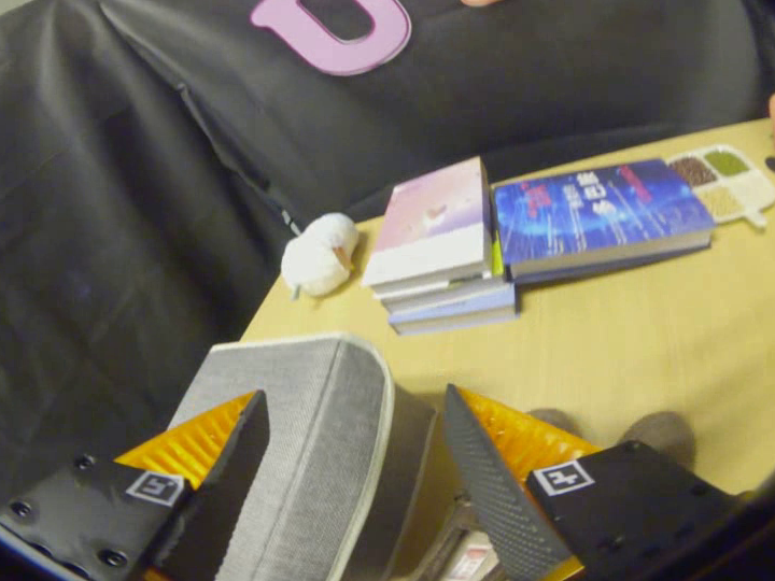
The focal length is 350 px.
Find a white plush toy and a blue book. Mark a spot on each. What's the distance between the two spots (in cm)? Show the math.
White plush toy: pixel (319, 265), depth ≈ 62.5 cm
Blue book: pixel (591, 222), depth ≈ 35.1 cm
Gap across the image ≈ 35.0 cm
Depth gap = 62.5 − 35.1 = 27.4 cm
Straight-line distance = √(gap across the image² + depth gap²) = √(35.0² + 27.4²) = 44.4 cm
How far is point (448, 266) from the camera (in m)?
0.388
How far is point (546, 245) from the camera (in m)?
0.360
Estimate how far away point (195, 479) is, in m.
0.073
